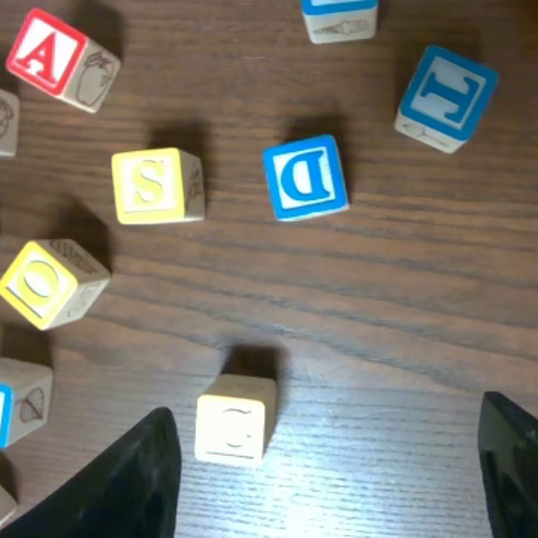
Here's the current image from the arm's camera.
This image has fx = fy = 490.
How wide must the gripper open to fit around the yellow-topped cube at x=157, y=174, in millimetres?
around 37 mm
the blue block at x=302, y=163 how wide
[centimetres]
around 3.0 cm
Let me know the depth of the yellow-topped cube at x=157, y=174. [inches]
around 8.0 in
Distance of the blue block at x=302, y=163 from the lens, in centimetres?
around 19.8 cm
